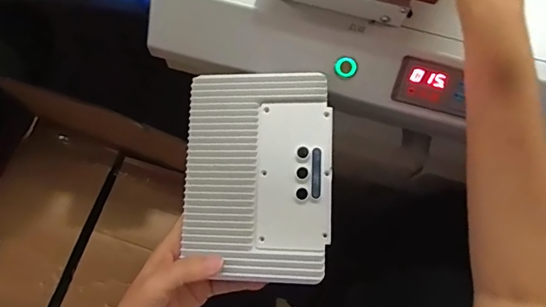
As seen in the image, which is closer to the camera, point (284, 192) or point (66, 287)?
point (284, 192)

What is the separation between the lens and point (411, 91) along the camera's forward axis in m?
0.422

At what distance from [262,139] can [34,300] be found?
0.635 m

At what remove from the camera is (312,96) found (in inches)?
16.42

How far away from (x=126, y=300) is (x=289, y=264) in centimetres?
14.7

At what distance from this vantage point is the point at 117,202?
2.820 ft

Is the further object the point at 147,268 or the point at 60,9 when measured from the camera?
the point at 60,9

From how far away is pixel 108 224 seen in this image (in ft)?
2.792

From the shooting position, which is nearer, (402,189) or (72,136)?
(402,189)

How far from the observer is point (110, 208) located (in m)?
0.856

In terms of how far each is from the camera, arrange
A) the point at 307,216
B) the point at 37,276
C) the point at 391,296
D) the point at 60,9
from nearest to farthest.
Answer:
the point at 307,216, the point at 391,296, the point at 37,276, the point at 60,9

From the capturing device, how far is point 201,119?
429 millimetres

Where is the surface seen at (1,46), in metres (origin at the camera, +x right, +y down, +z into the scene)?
(-0.577, -0.228, 0.964)

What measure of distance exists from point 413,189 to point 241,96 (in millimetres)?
425

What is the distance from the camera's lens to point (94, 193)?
854 millimetres

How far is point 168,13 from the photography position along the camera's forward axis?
440mm

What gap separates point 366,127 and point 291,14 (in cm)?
37.1

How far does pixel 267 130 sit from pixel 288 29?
0.103 meters

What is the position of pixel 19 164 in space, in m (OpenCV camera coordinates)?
(-0.496, 0.022, 0.888)

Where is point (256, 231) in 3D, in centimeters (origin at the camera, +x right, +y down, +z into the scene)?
(-1.5, 6.9, 40.0)

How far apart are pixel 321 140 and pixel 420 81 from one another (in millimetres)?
110

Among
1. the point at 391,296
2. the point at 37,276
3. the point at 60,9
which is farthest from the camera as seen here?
the point at 60,9

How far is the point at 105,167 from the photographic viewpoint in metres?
0.856
